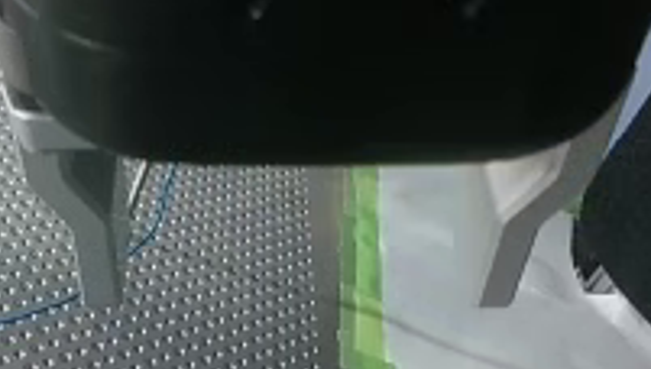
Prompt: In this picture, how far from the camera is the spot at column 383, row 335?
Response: approx. 32.9 inches

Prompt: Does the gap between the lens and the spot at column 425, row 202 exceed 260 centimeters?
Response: no

